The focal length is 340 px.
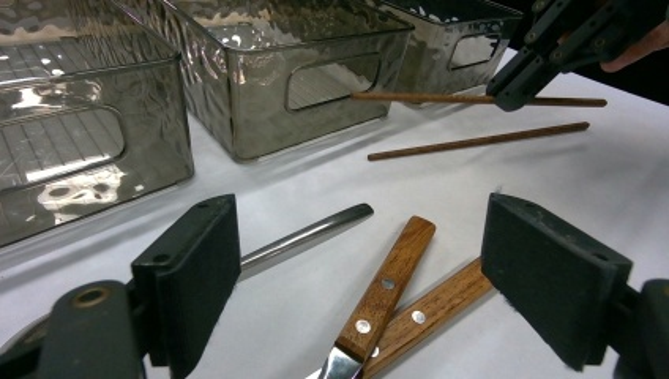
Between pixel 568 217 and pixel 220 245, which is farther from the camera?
pixel 568 217

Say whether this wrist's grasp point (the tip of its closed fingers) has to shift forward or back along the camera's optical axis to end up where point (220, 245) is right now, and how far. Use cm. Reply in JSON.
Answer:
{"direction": "back", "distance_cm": 3.2}

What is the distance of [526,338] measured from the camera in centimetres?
16.3

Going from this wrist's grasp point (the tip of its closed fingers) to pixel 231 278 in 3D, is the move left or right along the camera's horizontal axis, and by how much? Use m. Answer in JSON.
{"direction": "left", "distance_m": 0.037}

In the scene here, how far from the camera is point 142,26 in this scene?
0.190 metres

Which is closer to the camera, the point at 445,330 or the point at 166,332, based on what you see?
the point at 166,332

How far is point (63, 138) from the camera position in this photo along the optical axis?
0.147 metres

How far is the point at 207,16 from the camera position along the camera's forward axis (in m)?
0.403

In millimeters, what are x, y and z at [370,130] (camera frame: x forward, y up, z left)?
(286, 50, -30)

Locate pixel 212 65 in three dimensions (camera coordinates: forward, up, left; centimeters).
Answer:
(20.2, 7.4, 7.2)

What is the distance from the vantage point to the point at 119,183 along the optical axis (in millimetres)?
177

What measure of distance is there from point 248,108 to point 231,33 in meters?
0.252

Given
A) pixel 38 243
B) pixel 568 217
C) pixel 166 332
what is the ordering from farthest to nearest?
pixel 568 217 → pixel 38 243 → pixel 166 332

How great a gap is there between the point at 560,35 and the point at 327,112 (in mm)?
174

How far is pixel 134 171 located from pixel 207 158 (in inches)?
2.18

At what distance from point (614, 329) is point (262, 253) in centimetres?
14.6

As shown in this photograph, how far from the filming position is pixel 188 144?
0.197m

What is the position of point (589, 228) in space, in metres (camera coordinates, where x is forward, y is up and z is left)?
(0.231, -0.026, -0.174)

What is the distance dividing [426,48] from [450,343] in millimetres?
235

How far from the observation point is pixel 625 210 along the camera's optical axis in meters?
0.252

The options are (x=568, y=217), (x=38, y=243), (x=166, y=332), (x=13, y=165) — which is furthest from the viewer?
(x=568, y=217)

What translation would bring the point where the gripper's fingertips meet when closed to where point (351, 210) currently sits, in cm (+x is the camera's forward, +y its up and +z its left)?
(9.5, -0.5, -0.1)

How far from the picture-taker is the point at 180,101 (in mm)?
177

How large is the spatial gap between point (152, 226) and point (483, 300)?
178mm

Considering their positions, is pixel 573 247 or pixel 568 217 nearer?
pixel 573 247

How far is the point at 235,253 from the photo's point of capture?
92 mm

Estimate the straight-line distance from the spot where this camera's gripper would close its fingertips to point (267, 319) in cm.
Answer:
7.5
